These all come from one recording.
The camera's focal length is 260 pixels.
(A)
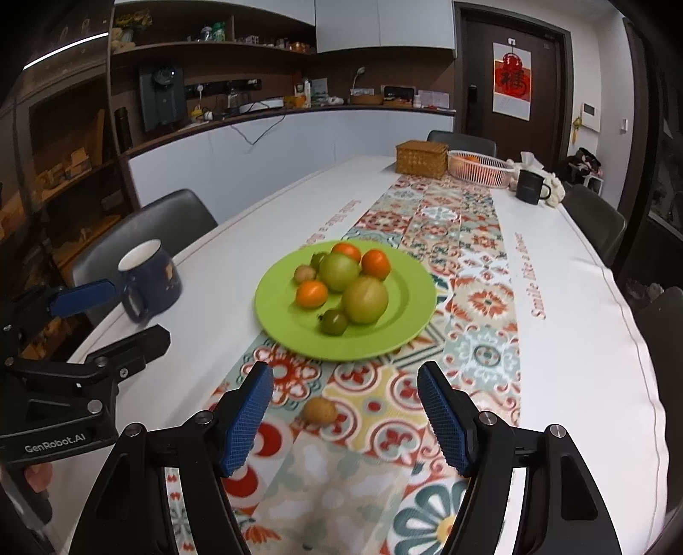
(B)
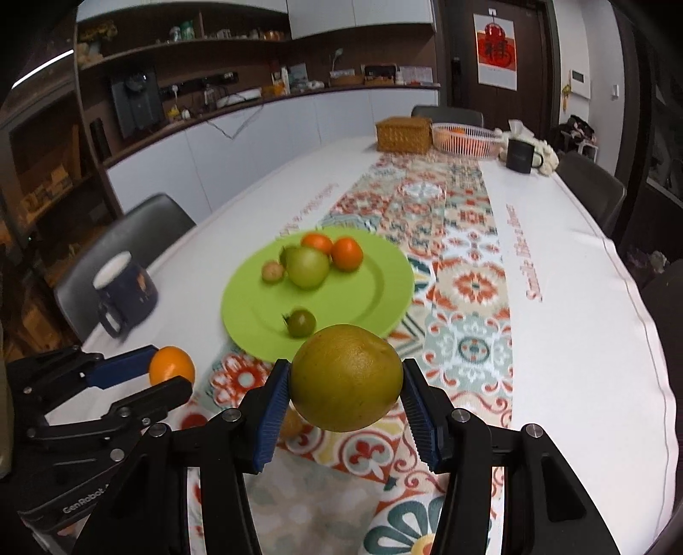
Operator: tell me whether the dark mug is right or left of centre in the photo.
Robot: Right.
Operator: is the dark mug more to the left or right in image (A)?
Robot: Left.
